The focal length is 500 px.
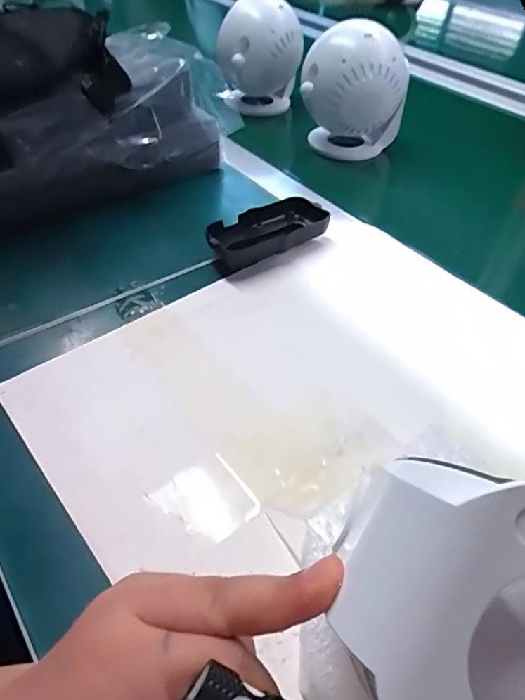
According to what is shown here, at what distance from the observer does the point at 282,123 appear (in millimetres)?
731

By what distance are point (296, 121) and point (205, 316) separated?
483 mm

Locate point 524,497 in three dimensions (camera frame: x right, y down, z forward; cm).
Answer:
(6.8, 3.8, 13.0)

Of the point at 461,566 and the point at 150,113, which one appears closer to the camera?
the point at 461,566

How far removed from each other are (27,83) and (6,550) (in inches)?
13.37

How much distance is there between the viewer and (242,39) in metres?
0.61

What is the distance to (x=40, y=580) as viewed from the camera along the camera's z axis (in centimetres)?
26.0

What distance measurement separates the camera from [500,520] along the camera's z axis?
13.0cm

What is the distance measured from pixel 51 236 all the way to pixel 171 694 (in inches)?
17.87

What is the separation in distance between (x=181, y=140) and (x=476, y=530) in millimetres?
478

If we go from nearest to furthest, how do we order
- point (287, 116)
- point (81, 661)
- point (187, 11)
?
point (81, 661) → point (287, 116) → point (187, 11)

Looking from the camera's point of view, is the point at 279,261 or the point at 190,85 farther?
the point at 190,85

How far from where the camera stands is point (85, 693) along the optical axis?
15.0 cm

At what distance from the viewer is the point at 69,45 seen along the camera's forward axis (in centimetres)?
41.6

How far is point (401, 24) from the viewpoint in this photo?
1192 mm

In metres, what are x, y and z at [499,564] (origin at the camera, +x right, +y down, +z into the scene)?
(0.061, 0.055, 0.129)

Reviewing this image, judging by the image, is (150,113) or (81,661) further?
(150,113)

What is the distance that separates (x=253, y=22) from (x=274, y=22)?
2.8cm

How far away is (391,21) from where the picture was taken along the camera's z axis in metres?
1.18

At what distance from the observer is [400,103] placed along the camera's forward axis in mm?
570

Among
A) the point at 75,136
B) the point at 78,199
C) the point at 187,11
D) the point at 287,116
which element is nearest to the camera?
the point at 75,136

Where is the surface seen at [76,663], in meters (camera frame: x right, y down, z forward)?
(-0.058, 0.098, 0.157)

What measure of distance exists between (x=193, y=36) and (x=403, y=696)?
8.137ft
